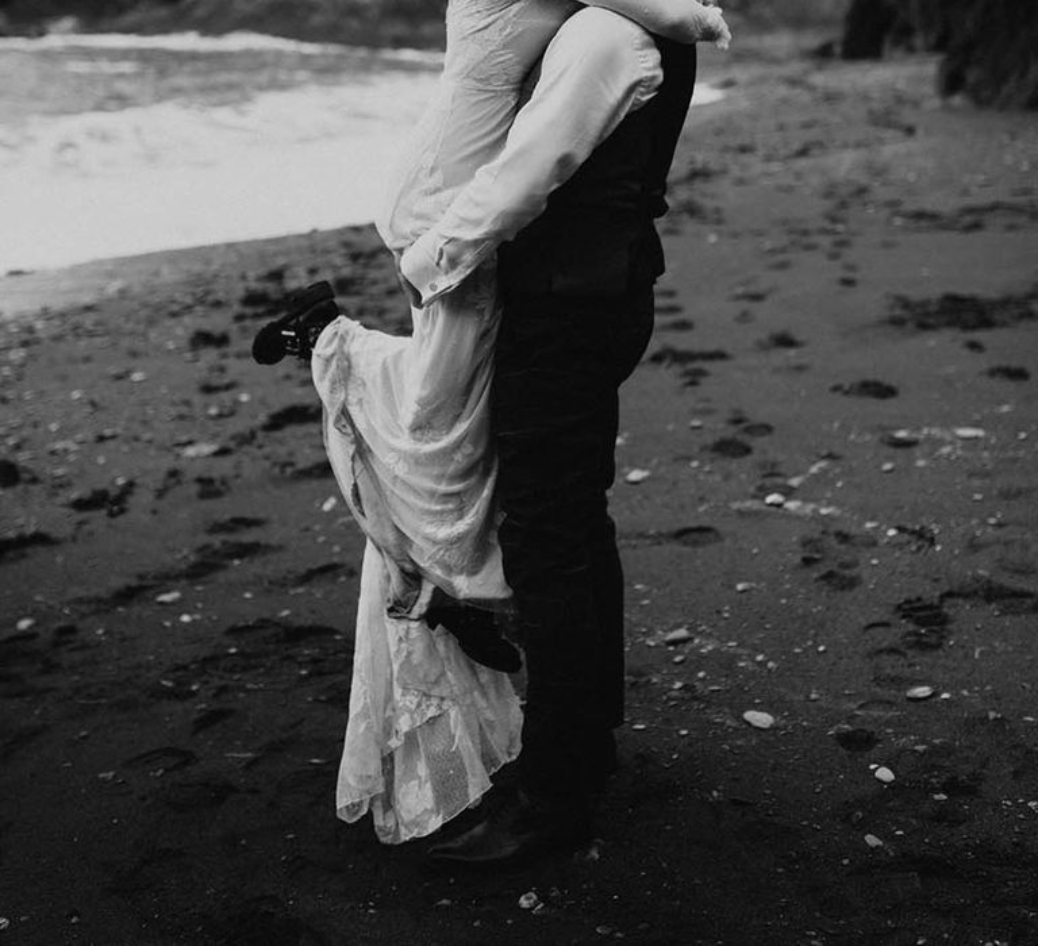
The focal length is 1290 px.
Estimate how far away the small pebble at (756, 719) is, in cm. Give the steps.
Endpoints: (742, 715), (775, 722)
True size ≈ 7.8 cm
Size in pixels = √((775 − 742)² + (722 − 715)²) = 34 px
Depth = focal length × true size ÷ size in pixels = 1290 × 7.8 ÷ 34 = 295.9 cm
